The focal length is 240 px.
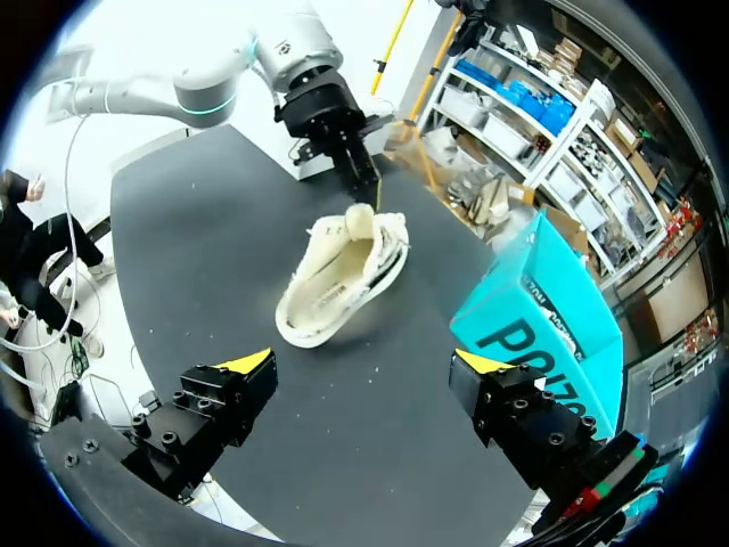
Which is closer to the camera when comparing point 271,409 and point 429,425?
point 271,409

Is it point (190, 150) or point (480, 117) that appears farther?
point (480, 117)

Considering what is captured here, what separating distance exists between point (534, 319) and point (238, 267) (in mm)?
417

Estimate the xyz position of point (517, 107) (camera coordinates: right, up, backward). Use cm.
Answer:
(124.1, 133.3, -133.1)

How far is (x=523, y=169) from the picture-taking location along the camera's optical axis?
5.300 feet

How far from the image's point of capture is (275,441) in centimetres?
21.7

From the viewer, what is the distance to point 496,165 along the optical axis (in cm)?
202.8

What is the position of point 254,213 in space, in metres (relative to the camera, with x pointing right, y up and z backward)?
(-0.196, 0.101, -0.385)

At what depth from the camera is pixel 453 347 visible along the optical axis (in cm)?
35.8

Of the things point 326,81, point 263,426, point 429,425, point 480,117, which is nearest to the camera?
point 326,81

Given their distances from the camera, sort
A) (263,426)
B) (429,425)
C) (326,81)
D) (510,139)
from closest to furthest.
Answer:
1. (326,81)
2. (263,426)
3. (429,425)
4. (510,139)

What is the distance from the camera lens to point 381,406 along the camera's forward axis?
0.278 metres

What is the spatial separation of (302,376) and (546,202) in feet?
7.563

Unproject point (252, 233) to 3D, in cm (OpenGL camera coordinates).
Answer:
(-18.7, 6.2, -36.3)

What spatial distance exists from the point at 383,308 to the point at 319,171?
33.2 cm

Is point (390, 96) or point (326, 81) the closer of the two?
point (326, 81)

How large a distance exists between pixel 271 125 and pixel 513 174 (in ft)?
7.661

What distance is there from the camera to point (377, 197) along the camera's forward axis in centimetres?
28.4

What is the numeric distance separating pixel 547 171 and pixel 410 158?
4.184ft

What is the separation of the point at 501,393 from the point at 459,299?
0.372 meters

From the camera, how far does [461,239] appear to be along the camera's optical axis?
1.686 feet

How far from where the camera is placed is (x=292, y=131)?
19.7 cm

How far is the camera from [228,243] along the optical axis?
0.339 m
